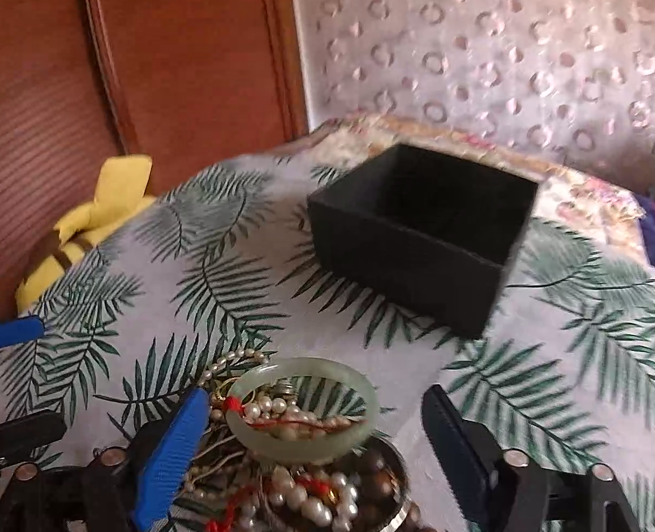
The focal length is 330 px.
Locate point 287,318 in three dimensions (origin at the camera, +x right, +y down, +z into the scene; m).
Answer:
(-0.025, 0.033, 0.208)

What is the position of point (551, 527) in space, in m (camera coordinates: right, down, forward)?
(0.107, 0.116, 0.090)

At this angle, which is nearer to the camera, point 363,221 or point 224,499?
point 224,499

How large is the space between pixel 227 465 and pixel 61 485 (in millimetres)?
94

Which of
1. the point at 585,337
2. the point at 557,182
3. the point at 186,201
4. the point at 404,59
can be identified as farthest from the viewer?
the point at 404,59

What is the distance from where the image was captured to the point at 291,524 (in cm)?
9.2

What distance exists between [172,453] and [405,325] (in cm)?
15.1

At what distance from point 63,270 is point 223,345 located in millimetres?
456

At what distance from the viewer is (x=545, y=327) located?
7.05 inches

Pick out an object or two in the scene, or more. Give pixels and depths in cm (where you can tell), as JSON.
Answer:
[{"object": "palm-leaf bedspread", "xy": [586, 383], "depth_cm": 14.4}, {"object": "jade bangle", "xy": [303, 411]}]

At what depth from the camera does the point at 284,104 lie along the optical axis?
1.260 m

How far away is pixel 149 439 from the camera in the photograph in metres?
0.072

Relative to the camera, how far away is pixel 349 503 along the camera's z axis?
9.9 cm

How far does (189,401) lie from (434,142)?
1.312m

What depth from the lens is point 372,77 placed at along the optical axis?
187.8 centimetres

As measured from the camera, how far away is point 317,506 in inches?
3.71

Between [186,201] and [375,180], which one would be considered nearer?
[375,180]

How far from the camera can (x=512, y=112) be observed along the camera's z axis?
156.6 centimetres
